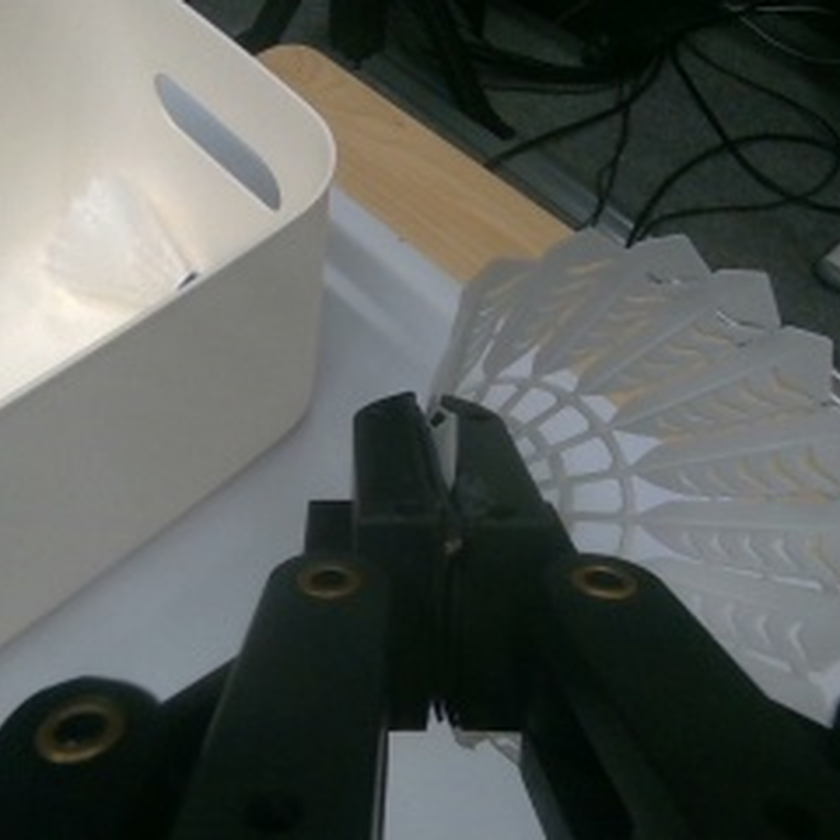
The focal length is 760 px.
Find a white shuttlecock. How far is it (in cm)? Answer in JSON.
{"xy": [117, 264], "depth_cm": 35.3}
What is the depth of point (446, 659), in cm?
8.1
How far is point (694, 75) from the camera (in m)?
1.52
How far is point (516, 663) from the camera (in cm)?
7.9
